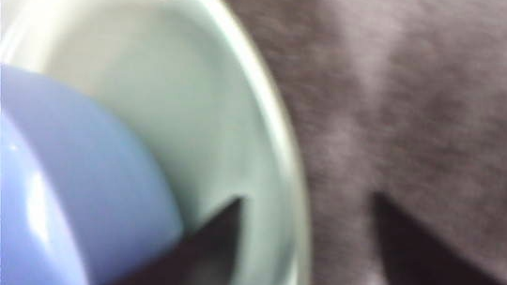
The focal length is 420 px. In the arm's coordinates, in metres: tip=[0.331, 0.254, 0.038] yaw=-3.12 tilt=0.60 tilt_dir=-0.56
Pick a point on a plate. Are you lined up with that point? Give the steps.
Plate: pixel (109, 14)
Spot straight below the gripper: (311, 208)
Offset right in the picture ≈ -0.081 m
Offset up in the picture ≈ 0.060 m
Picture right, in the arm's axes = (cos(yaw), sin(yaw)) = (cos(-3.12), sin(-3.12)) = (-1.000, -0.022)
Picture up, in the arm's axes = (-sin(yaw), cos(yaw)) = (0.022, -1.000)
Move = offset right × picture right + offset up × picture up = -0.081 × (-1.000, -0.022) + 0.060 × (0.022, -1.000) = (0.082, -0.058) m
Goal = tip + move = (0.331, 0.254) + (0.082, -0.058) = (0.413, 0.196) m
Length of the move = √(0.082² + (-0.058)²) = 0.100 m
Lined up (within 0.02 m)? 0.100 ≥ 0.02, so no
